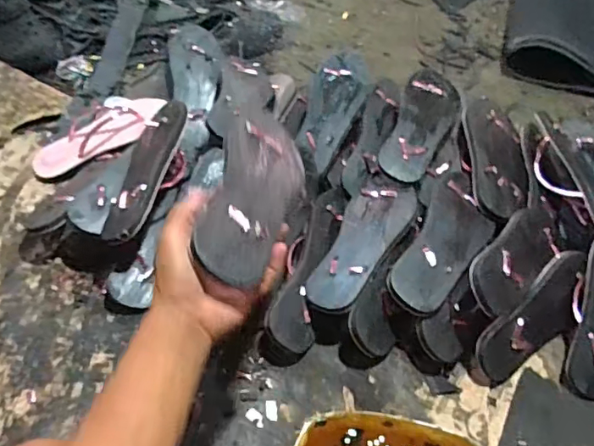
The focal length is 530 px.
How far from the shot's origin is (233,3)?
1.192 metres

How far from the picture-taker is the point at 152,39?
108.9cm

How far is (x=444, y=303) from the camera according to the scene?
0.661 m

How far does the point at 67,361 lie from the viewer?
64.5 cm

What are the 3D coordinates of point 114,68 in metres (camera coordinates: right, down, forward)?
(-0.355, -0.301, 1.036)

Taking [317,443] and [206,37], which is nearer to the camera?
[317,443]

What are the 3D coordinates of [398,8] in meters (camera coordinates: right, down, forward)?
(0.245, -0.516, 1.256)

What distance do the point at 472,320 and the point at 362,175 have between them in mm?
268

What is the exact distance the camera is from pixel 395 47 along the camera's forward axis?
3.795 feet

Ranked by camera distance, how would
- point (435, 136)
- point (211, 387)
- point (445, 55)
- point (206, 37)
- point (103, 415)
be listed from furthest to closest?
point (445, 55), point (206, 37), point (435, 136), point (211, 387), point (103, 415)

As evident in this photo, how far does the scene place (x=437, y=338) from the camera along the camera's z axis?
64.3 cm

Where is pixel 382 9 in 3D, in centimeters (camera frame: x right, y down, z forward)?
(20.4, -50.7, 124.5)

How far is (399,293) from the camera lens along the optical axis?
0.634m

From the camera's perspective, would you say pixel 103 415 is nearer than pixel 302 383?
Yes

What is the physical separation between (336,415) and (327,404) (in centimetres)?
12.3

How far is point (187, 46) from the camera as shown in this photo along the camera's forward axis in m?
0.907

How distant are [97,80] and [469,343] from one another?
80.8cm

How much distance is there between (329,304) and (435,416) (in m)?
0.184

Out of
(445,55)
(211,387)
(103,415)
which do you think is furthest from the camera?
(445,55)

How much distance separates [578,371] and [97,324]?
0.605 metres

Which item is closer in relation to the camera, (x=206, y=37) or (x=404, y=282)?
(x=404, y=282)

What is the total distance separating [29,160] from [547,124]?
2.690 ft

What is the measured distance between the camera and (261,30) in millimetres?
1020
